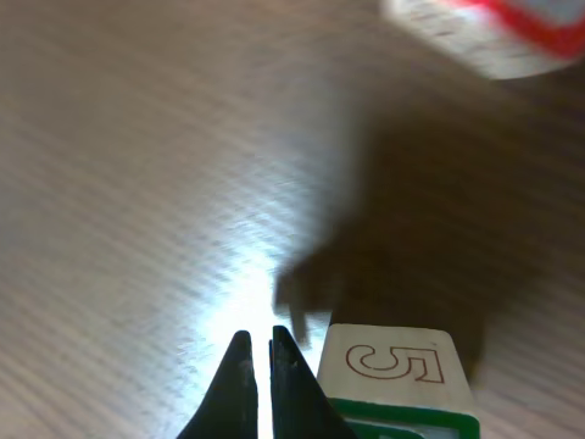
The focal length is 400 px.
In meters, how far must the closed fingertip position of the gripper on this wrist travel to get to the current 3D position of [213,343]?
0.026

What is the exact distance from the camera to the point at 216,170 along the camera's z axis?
0.103 metres

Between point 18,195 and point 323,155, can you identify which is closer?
point 323,155

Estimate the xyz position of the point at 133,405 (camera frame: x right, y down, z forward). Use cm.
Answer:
(-5.4, 6.3, 12.8)

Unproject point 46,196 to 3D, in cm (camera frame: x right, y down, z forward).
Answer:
(-7.7, -0.7, 11.7)

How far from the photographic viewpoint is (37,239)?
0.398 feet

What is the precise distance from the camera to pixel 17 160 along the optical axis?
0.116m

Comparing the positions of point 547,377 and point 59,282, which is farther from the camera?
point 59,282

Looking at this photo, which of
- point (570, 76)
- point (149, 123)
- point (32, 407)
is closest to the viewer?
point (570, 76)

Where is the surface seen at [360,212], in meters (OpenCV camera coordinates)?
(0.016, -0.002, 0.099)

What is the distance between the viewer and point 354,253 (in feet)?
0.332

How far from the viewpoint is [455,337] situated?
0.332 ft

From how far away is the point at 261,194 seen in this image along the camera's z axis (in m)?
0.103

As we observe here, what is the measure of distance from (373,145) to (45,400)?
5.72 inches

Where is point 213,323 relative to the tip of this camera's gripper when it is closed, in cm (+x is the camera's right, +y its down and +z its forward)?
(-1.3, -0.4, 2.0)

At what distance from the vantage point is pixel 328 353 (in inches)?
3.70

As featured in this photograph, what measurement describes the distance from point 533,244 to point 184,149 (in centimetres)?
8.6

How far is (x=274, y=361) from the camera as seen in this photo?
0.078 metres

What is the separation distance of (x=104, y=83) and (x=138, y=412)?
10.6cm

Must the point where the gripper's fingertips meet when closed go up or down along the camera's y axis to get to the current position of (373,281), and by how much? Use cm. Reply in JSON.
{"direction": "up", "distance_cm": 1.9}

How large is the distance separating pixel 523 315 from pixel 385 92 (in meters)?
0.060

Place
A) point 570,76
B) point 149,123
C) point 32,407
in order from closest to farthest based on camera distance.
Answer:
point 570,76 < point 149,123 < point 32,407

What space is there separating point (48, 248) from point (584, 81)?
147mm

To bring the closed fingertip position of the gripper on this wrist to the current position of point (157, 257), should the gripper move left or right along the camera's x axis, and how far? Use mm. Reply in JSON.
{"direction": "left", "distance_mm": 30}

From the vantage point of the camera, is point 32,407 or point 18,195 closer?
point 18,195

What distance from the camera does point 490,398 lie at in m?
0.103
